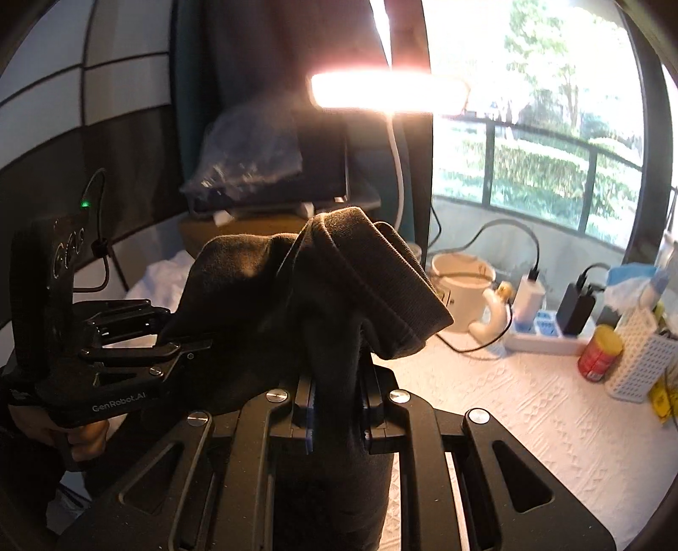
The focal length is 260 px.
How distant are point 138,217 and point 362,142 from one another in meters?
0.412

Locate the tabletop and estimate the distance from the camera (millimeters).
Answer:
[530, 419], 185 millimeters

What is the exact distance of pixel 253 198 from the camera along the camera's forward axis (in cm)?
36.1

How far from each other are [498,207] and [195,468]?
1939 mm

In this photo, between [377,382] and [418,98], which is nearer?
[377,382]

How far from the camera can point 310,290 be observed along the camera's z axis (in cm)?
10.4

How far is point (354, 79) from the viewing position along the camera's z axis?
0.190m

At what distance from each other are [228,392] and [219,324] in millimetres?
38

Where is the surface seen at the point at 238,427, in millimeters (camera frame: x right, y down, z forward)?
(-28, 43, 63)

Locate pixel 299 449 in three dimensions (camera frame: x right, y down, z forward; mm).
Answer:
(-11, 51, 65)

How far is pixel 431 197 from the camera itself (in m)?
0.414

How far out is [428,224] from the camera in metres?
0.433

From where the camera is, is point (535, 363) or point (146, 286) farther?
point (146, 286)

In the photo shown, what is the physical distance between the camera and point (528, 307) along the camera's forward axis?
28.0 centimetres

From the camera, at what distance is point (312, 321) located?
0.335 ft

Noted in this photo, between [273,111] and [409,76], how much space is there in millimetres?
226

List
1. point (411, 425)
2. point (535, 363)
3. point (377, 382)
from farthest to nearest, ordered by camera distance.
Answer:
point (535, 363)
point (377, 382)
point (411, 425)

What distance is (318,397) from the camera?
3.50 inches
